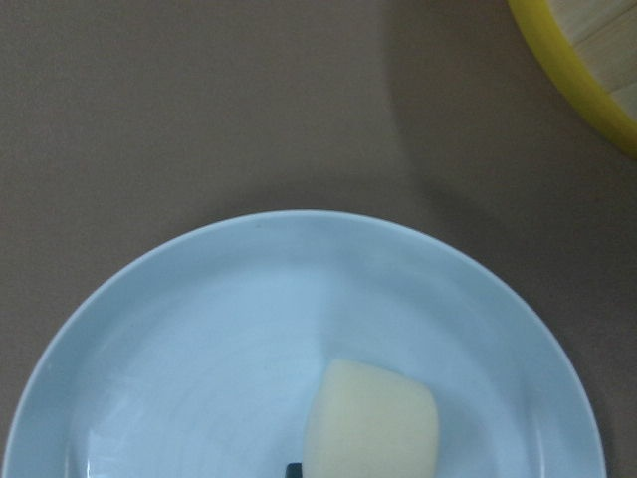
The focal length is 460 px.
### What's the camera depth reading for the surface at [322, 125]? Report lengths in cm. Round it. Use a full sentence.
The scene depth at the surface at [322, 125] is 16 centimetres.

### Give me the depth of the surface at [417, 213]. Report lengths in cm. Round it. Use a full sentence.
In this image, the depth of the surface at [417, 213] is roughly 16 centimetres.

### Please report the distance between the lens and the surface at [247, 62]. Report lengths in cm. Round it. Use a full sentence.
The surface at [247, 62] is at a depth of 16 centimetres.

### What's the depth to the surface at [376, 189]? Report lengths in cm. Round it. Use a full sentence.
The camera is separated from the surface at [376, 189] by 16 centimetres.

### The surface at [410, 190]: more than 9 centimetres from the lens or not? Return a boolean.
True

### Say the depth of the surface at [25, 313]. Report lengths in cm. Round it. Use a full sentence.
The estimated depth of the surface at [25, 313] from the camera is 16 centimetres.

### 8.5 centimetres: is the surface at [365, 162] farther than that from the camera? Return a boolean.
True

